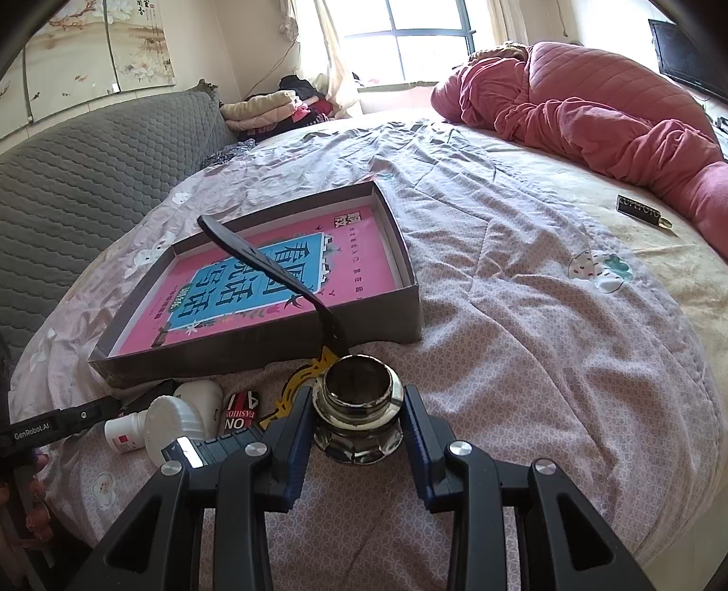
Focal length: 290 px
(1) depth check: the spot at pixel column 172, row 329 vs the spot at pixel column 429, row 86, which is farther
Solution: Probably the spot at pixel column 429, row 86.
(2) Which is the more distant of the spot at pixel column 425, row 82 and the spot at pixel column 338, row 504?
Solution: It's the spot at pixel column 425, row 82.
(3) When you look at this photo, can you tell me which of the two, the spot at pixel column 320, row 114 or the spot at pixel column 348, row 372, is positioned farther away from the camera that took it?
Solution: The spot at pixel column 320, row 114 is the farther one.
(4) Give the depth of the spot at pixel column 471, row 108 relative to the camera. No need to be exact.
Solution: Somewhere near 71 cm.
